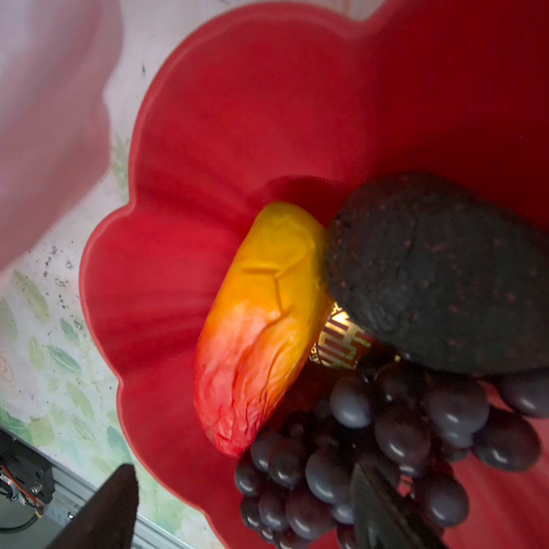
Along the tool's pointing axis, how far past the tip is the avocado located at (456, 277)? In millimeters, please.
Approximately 14 mm.
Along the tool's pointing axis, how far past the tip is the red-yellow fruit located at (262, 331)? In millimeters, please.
Approximately 45 mm.
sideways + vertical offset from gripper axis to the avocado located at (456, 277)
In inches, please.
In the gripper's own frame, pointing the fingers straight at the avocado located at (456, 277) calls for a shift of 2.1 in to the right and 2.1 in up.
